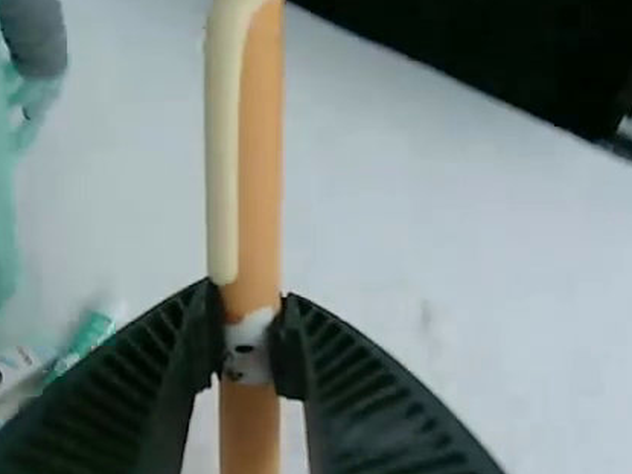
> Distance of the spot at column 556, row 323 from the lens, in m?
0.381
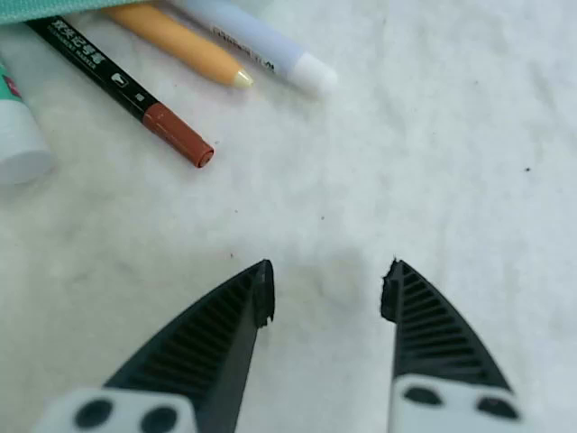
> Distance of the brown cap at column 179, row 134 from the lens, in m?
0.154
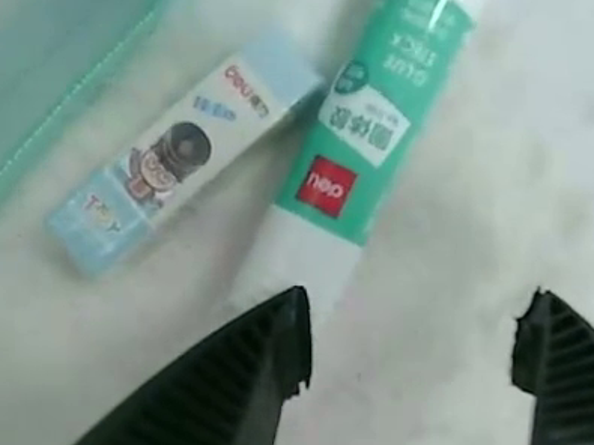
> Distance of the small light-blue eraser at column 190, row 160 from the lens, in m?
0.147
